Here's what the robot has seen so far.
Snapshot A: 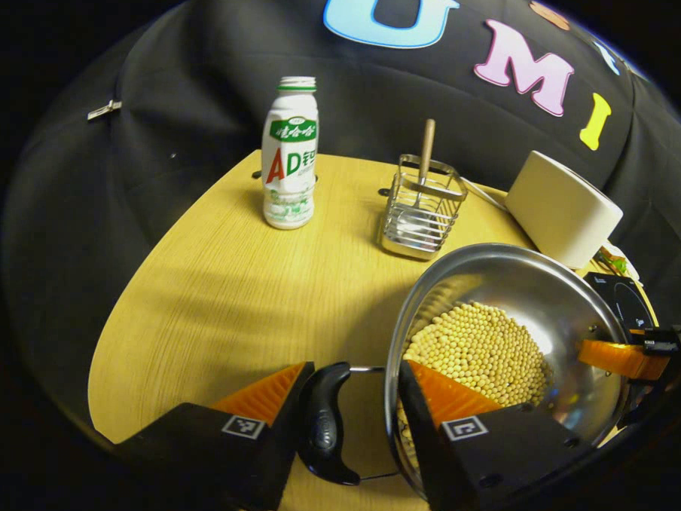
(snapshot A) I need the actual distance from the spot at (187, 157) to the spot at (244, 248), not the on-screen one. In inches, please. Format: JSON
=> {"estimate_in": 19.0}
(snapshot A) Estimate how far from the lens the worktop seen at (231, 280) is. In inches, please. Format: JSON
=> {"estimate_in": 8.6}
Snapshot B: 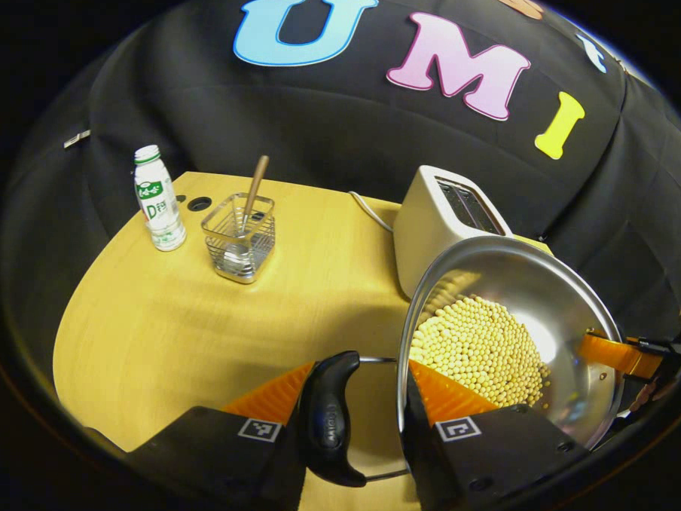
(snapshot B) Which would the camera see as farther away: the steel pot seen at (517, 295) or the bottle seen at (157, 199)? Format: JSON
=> {"estimate": "bottle"}
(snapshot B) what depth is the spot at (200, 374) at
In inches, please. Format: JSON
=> {"estimate_in": 9.0}
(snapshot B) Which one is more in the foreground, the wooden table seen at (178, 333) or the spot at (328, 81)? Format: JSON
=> {"estimate": "wooden table seen at (178, 333)"}
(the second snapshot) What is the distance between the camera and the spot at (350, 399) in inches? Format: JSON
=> {"estimate_in": 9.5}
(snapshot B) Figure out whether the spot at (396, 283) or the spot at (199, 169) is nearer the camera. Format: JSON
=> {"estimate": "spot at (396, 283)"}
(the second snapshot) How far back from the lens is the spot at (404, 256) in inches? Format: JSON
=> {"estimate_in": 15.4}
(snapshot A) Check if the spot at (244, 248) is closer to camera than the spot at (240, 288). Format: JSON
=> {"estimate": false}
